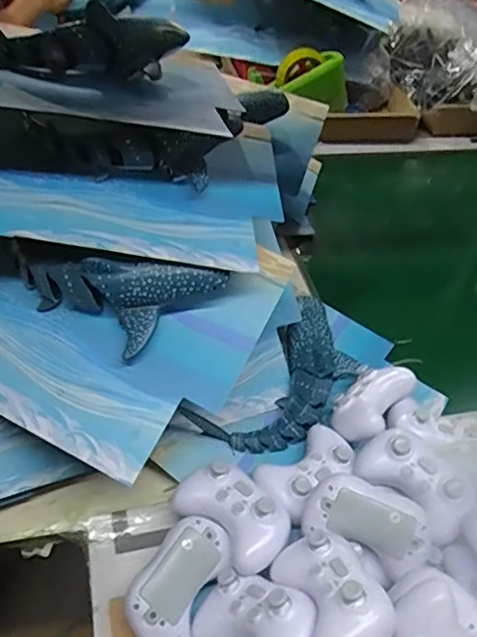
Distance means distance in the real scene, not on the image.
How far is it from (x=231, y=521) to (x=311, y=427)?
0.516 feet

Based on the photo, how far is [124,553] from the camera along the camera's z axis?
1.818 ft

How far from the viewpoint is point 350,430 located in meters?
0.620

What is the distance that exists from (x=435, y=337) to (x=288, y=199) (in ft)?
3.638

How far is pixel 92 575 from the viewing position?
0.538 m

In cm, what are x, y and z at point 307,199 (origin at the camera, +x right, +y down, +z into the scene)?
(11.7, -20.3, 96.3)

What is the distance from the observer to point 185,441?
617 mm

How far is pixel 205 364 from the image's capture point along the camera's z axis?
544mm

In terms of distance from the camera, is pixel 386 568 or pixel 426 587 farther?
pixel 386 568

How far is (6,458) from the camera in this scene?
1.790 ft

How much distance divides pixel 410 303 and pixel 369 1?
2.563 ft

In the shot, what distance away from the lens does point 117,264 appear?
0.515 m

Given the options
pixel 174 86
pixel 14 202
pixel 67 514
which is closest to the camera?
pixel 14 202

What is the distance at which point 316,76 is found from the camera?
3.785 ft

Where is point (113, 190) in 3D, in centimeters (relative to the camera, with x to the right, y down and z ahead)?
(-12.8, -13.1, 57.4)

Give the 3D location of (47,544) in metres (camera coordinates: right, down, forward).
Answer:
(-0.188, 0.223, 0.566)

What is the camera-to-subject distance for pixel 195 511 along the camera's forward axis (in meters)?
0.538

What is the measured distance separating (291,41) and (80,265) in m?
0.954

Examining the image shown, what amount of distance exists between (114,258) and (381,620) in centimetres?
36.5

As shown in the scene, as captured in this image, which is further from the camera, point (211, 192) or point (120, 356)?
point (211, 192)

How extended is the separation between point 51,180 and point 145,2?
43.27 inches

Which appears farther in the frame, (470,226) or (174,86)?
(470,226)

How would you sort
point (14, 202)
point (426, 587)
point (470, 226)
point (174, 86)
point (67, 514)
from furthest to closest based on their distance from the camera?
point (470, 226)
point (174, 86)
point (67, 514)
point (14, 202)
point (426, 587)
